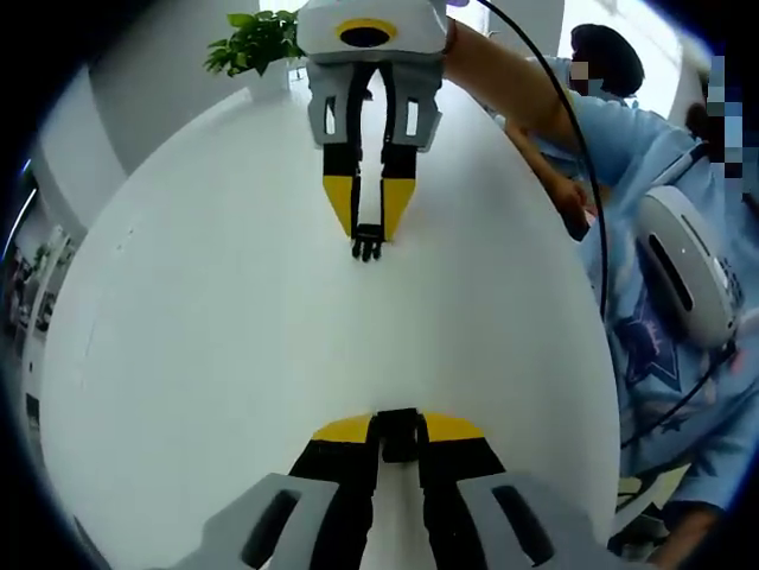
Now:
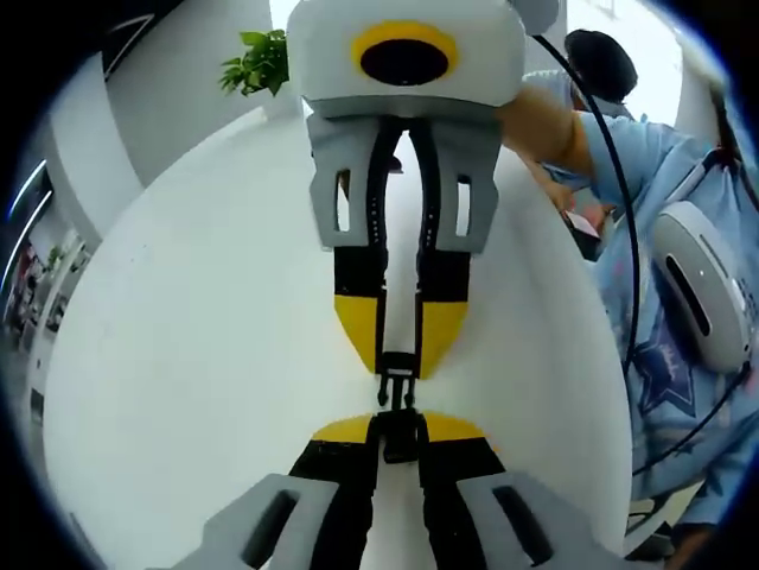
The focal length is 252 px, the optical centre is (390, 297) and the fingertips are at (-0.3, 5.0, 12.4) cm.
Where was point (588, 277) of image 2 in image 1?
[574, 253]
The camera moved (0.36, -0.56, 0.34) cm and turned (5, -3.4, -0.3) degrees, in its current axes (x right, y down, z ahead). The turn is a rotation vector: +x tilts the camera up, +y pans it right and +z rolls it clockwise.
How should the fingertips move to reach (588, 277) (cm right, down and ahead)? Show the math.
Match in image 1: (574, 253)
Lens distortion: too large to triangulate
Depth ≈ 16.8 cm
Right of the camera ≈ 17.2 cm
Down from the camera ≈ -1.7 cm
Offset = (right, down, depth) − fingertips = (17.2, -1.7, 16.8) − (-0.3, 5.0, 12.4) = (17.5, -6.7, 4.4) cm
If I closed now, would that point be between the fingertips? no
